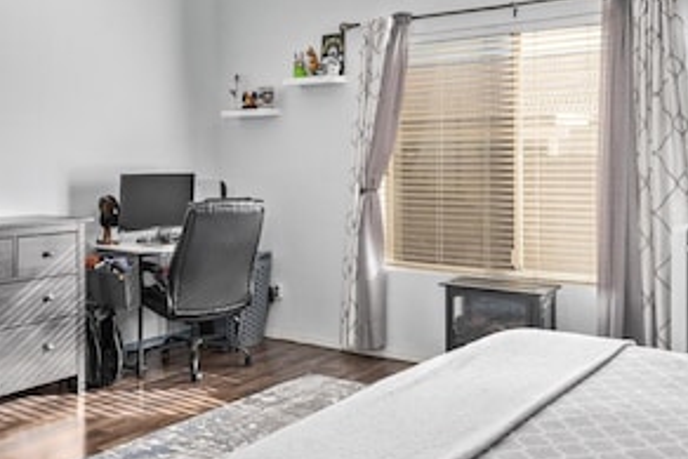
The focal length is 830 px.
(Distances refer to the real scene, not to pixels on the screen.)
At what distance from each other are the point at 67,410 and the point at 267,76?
256 centimetres

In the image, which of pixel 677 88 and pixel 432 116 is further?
pixel 432 116

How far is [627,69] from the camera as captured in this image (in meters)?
4.22

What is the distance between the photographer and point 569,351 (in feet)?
8.86

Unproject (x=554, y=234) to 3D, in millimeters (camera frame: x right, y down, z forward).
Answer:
(1196, 19, 4692)

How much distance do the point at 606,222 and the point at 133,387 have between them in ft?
8.74

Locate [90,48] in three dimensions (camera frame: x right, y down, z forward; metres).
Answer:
(-1.53, -1.10, 4.92)

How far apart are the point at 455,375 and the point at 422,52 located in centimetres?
300

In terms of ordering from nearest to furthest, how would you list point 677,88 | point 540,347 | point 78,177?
point 540,347 < point 677,88 < point 78,177

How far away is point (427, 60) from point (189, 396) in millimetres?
2395

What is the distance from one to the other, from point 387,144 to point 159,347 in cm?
194

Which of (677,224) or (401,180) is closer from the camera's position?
(677,224)

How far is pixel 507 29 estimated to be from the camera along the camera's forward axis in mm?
4703

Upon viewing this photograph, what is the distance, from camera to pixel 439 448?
6.10ft

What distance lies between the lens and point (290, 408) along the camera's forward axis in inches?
162

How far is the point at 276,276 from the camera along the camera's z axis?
224 inches

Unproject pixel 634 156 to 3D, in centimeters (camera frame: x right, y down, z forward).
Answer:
(151, -38, 424)

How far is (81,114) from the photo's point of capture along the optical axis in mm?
4904

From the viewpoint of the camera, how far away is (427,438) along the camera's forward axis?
192 centimetres

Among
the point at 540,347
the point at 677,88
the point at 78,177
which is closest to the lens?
the point at 540,347

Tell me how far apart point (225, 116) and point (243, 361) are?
5.62ft

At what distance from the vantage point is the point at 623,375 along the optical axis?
2489 millimetres
